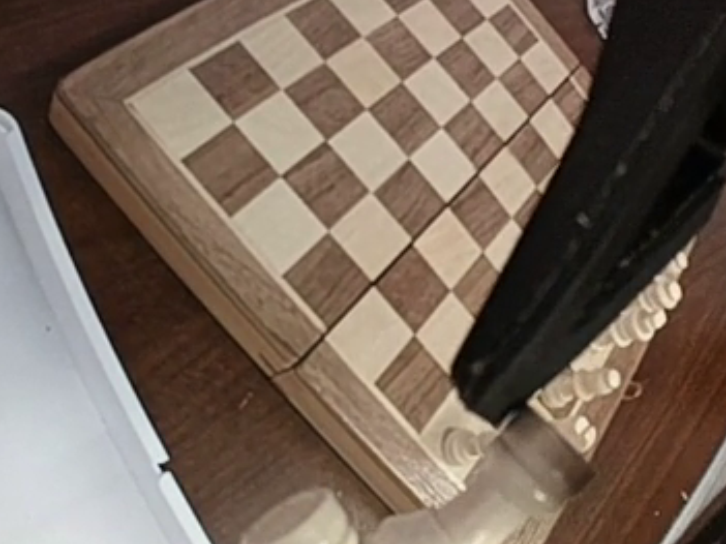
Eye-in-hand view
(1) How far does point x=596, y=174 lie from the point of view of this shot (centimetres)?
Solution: 7.2 centimetres
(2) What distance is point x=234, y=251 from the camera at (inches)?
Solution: 10.3 inches
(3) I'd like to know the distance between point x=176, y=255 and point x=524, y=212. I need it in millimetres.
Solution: 180 millimetres
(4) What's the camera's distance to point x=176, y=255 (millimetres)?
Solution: 262 millimetres
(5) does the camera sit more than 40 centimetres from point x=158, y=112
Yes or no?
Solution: No
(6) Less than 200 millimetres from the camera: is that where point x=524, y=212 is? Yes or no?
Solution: No
